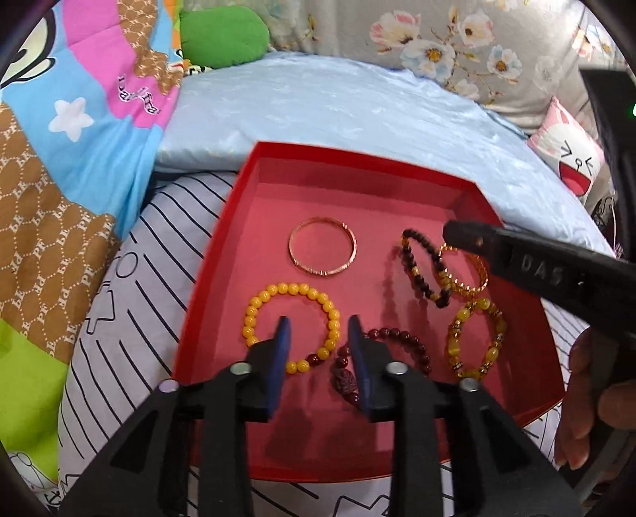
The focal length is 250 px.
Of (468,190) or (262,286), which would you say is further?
(468,190)

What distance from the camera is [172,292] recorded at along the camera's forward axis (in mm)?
152

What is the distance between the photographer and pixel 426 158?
0.268 metres

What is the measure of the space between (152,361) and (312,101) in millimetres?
394

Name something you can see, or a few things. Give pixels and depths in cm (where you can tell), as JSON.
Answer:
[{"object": "dark red bead bracelet", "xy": [345, 381]}, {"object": "red tray", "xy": [223, 255], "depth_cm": 14.8}]

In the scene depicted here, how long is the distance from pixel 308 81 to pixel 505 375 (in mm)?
592

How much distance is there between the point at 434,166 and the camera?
0.258 meters

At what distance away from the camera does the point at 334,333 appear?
0.149 metres

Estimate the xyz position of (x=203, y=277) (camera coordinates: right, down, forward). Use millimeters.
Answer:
(-59, 10, 116)

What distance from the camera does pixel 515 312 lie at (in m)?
0.154

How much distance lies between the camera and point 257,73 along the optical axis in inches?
18.10

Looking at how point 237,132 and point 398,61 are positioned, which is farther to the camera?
point 398,61

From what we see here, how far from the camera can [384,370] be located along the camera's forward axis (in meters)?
0.077

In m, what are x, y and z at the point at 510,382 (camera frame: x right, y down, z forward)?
(0.158, 0.101, 0.134)

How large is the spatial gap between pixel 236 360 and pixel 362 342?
80 mm

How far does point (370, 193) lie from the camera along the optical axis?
0.245m

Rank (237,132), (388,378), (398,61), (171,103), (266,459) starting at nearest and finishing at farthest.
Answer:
(388,378), (266,459), (237,132), (171,103), (398,61)

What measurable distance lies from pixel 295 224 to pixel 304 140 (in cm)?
9.9
